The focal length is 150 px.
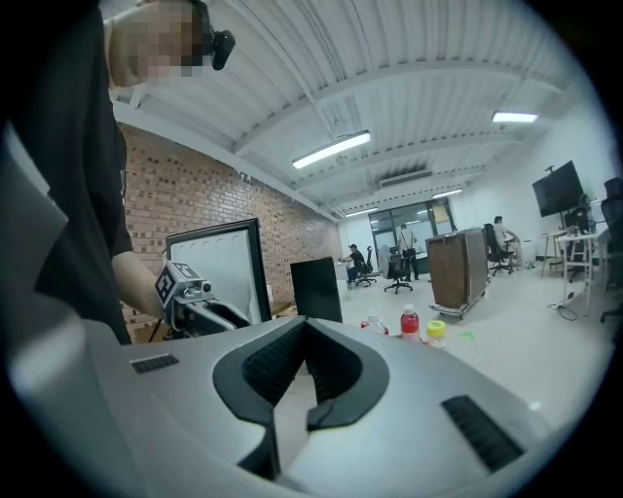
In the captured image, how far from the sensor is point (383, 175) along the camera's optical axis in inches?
134.67

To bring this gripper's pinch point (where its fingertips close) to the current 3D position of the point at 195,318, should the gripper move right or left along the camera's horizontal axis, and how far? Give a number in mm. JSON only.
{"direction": "left", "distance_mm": 182}

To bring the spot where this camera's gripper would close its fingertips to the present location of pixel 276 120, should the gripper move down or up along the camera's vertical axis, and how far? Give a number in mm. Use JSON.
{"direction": "up", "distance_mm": 1648}

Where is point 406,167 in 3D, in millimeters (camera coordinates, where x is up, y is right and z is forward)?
(1935, 2463, 3093)

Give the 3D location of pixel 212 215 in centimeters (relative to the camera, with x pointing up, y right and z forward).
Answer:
(32.3, -111.6, 149.0)

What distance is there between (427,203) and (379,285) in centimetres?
312.8

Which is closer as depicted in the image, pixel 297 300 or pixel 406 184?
pixel 297 300

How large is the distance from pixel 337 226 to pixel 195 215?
13.547 ft

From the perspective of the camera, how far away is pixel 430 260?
1.532 meters

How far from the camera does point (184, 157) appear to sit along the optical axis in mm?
1179

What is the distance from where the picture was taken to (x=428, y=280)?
3.091 m

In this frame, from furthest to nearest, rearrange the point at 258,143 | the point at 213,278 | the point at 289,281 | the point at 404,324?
the point at 289,281
the point at 258,143
the point at 213,278
the point at 404,324

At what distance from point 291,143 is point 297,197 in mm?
1403

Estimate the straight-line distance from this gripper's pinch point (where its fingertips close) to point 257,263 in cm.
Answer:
42.4

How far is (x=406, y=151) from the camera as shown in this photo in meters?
2.313

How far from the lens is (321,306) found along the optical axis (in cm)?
120.0

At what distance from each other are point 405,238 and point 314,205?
2746mm

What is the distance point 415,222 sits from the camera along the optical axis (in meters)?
4.066

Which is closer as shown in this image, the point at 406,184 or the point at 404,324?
the point at 404,324

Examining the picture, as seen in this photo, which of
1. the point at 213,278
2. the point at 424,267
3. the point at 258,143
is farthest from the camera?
the point at 424,267

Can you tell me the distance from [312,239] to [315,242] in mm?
157

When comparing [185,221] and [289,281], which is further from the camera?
[289,281]

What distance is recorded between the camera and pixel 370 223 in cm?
440.1

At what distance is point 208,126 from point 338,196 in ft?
12.121

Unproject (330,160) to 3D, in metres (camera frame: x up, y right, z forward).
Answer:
(1.702, 0.421, 2.728)

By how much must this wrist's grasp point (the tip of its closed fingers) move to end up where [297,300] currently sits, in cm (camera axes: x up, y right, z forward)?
(-43.4, -10.0, 110.1)

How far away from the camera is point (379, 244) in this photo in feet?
14.165
